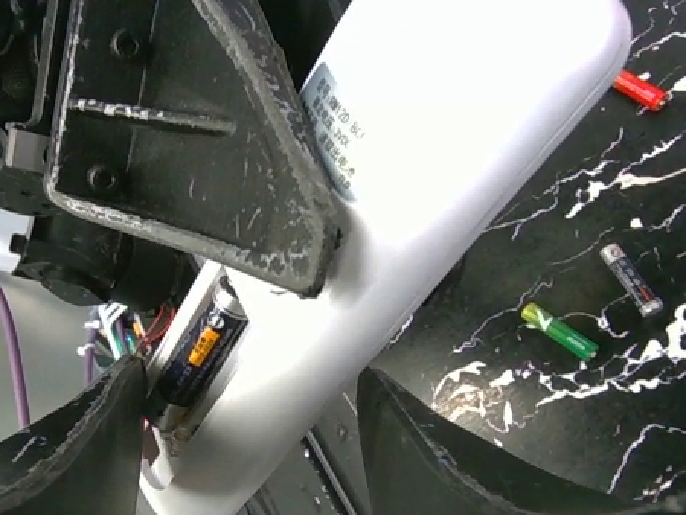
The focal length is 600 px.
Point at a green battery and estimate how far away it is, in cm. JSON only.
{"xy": [583, 346], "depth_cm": 31.5}
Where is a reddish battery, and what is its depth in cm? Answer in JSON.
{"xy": [630, 86], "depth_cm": 33.5}
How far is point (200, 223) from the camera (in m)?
0.114
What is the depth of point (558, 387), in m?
0.325
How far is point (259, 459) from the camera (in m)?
0.125
